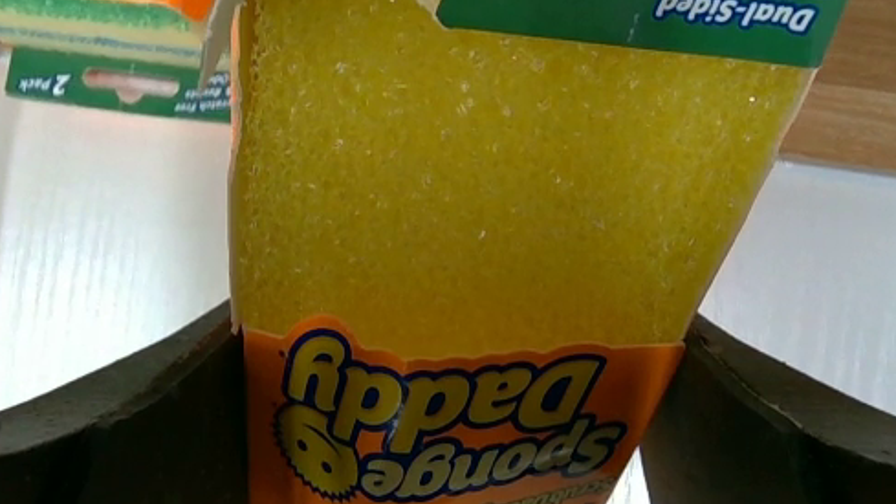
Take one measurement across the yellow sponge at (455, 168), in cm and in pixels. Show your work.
Physical size ≈ 6.3 cm
Opposite edges: (242, 85), (712, 270)
Size in pixels = √((712 - 242)² + (270 - 85)²) = 505 px
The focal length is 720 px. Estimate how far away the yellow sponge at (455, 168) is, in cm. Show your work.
Depth = focal length × physical size / size in pixels = 720 × 6.3 / 505 = 9.0 cm
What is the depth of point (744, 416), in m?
0.088
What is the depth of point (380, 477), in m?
0.102
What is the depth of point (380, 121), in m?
0.078
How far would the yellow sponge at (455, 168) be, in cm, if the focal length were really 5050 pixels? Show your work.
Depth = focal length × physical size / size in pixels = 5050 × 6.3 / 505 = 63.0 cm
